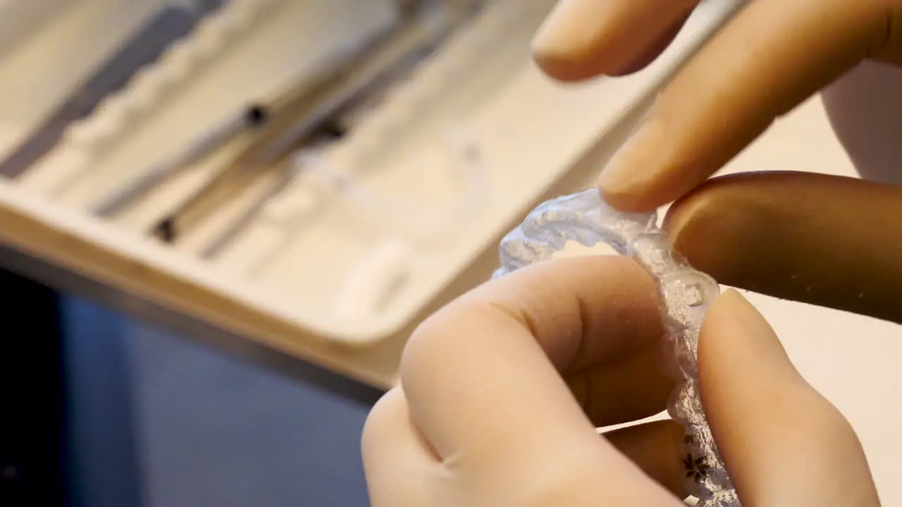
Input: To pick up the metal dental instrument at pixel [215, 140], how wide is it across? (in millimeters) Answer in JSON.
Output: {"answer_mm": 7}
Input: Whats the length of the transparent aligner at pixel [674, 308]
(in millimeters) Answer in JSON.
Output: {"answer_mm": 59}
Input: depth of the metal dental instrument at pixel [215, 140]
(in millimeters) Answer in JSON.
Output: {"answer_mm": 393}
